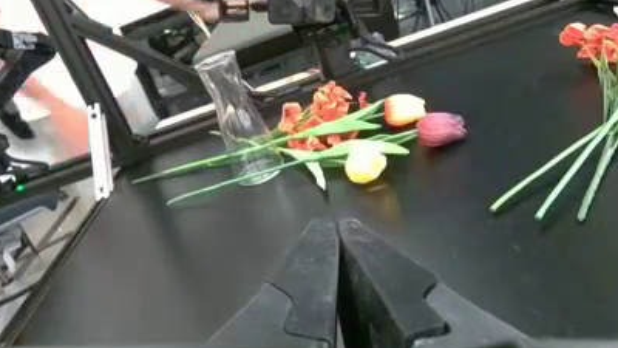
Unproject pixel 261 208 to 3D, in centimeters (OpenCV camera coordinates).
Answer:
(-4.9, 3.5, 52.0)

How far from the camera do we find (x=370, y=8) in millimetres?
579

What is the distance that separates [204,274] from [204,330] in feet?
0.236

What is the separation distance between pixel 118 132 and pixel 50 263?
26.7 cm

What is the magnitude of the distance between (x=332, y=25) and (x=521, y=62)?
0.847 feet

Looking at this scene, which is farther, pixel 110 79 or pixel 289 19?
pixel 110 79

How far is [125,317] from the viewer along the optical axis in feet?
1.413

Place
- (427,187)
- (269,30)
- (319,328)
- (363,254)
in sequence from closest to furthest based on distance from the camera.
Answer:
1. (319,328)
2. (363,254)
3. (427,187)
4. (269,30)

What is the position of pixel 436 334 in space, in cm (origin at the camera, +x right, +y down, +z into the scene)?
(1.5, 1.9, 6.1)

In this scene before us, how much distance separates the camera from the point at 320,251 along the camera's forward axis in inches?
3.42

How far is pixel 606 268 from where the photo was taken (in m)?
0.311

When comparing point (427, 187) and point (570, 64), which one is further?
point (570, 64)

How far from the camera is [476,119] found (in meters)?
0.529

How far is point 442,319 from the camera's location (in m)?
0.065

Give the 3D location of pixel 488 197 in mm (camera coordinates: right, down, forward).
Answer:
(145, 18, 410)

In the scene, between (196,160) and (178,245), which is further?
(196,160)

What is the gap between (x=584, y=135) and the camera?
0.441 metres

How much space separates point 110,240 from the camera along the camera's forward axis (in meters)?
0.570

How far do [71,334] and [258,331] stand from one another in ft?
1.449

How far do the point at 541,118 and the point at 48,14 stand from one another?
0.662m

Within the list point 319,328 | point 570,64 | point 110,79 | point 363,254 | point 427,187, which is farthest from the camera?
point 110,79

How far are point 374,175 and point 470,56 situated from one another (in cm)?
31.2

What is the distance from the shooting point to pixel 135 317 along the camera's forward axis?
426 millimetres
